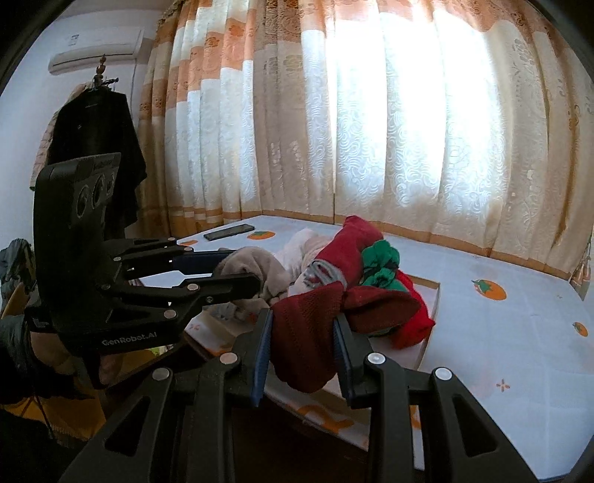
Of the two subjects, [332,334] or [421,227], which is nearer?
[332,334]

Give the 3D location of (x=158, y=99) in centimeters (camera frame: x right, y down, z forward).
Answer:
(-100.8, -111.7, 111.1)

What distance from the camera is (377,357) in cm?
7.6

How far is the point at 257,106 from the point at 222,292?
840 mm

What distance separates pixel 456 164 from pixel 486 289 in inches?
12.69

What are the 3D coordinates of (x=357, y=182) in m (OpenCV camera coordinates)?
(0.182, -0.227, 0.668)

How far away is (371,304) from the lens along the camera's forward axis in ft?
0.387

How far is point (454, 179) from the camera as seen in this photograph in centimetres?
47.3

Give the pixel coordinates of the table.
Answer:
(501, 334)

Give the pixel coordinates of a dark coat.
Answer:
(92, 127)

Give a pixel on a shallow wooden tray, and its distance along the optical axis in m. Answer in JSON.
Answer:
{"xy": [432, 297], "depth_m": 0.341}

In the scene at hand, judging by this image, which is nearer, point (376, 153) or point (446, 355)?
point (446, 355)

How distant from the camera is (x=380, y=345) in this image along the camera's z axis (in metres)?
0.253

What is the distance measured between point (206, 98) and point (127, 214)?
77.5cm

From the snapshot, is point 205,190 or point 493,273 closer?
point 493,273

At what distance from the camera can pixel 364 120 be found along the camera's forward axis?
0.560 metres

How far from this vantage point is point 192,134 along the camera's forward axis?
3.343ft

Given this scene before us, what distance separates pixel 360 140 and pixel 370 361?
2.180 ft

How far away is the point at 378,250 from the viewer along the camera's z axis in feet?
0.961

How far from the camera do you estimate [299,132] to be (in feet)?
2.337
